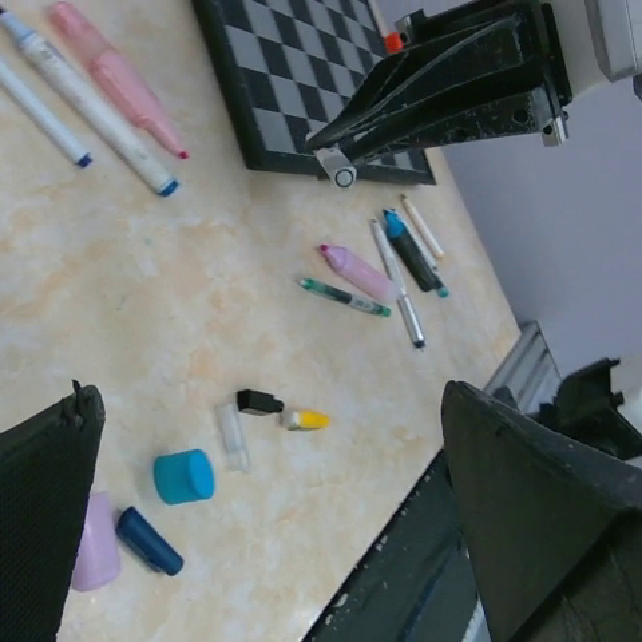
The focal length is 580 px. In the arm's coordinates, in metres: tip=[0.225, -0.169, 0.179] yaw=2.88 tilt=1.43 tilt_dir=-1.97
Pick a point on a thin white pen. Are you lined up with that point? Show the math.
Thin white pen: pixel (51, 126)
Spot straight below the gripper: (13, 493)
Error right in the image ~ -0.028 m (measured in the arm's xy plane; from this camera angle, the point appears right of the landing spot)
Error up in the image ~ 0.195 m
Image right, in the arm's axes = (cos(yaw), sin(yaw)) = (cos(2.88), sin(2.88)) = (-0.966, 0.259)
Image up, in the arm's axes = (-sin(yaw), cos(yaw)) = (-0.259, -0.966)
Move = error right * image right + error up * image up = -0.028 * (-0.966, 0.259) + 0.195 * (-0.259, -0.966) = (-0.023, -0.196) m
New position = tip + move = (0.225, -0.169) + (-0.023, -0.196) = (0.202, -0.365) m
Length of the move = sqrt((-0.023)**2 + (-0.196)**2) = 0.197 m
Lined up (within 0.02 m)? 0.197 >= 0.02, so no
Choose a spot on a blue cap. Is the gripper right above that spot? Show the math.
Blue cap: pixel (138, 534)
Spot straight below the gripper: (13, 493)
Error right in the image ~ 0.060 m
Error up in the image ~ -0.011 m
Image right, in the arm's axes = (cos(yaw), sin(yaw)) = (cos(2.88), sin(2.88)) = (-0.966, 0.259)
Image up, in the arm's axes = (-sin(yaw), cos(yaw)) = (-0.259, -0.966)
Move = error right * image right + error up * image up = 0.060 * (-0.966, 0.259) + (-0.011) * (-0.259, -0.966) = (-0.055, 0.026) m
New position = tip + move = (0.225, -0.169) + (-0.055, 0.026) = (0.170, -0.143) m
Length of the move = sqrt((-0.055)**2 + 0.026**2) = 0.061 m
Lined up (within 0.02 m)? 0.061 >= 0.02, so no
